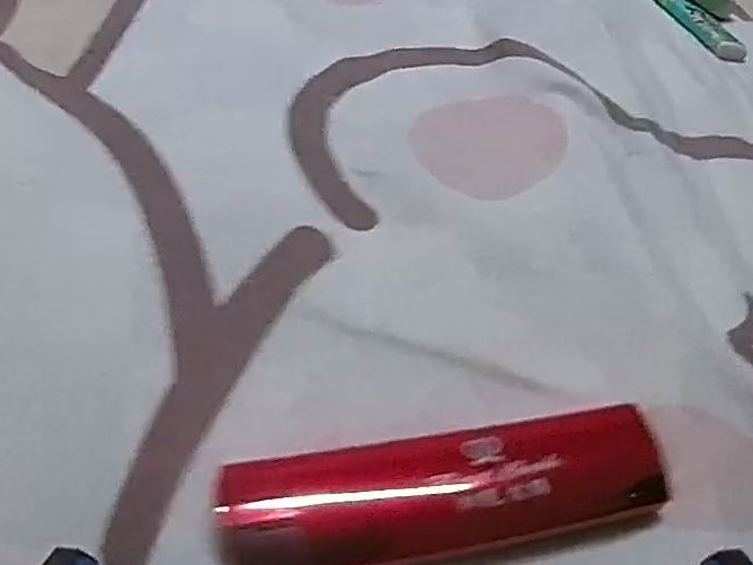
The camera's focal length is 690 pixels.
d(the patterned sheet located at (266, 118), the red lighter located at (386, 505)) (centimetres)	11.6
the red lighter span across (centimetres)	2.1
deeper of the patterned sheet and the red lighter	patterned sheet
